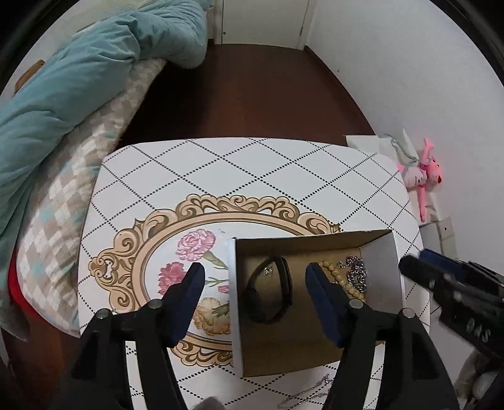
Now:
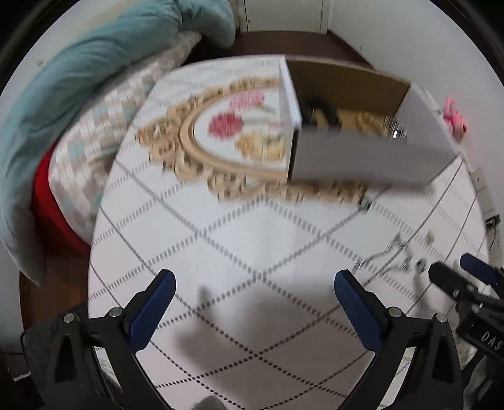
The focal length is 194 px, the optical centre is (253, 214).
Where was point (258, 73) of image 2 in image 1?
[211, 184]
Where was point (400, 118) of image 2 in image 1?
[364, 253]
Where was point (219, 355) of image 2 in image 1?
out of view
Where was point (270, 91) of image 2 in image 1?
[222, 225]
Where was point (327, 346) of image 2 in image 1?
out of view
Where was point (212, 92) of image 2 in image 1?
[158, 219]
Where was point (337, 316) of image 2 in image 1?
out of view
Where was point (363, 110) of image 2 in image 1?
[325, 250]
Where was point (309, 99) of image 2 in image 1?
[264, 257]
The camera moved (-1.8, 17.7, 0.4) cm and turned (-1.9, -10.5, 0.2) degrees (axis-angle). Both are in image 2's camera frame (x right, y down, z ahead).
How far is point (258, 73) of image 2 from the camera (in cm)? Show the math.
Match in image 1: (211, 184)
Lens distortion: too large to triangulate
Estimated depth ≈ 25.1 cm
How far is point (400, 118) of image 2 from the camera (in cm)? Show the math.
Match in image 1: (364, 253)
Lens distortion: too large to triangulate
Estimated depth ≈ 18.5 cm
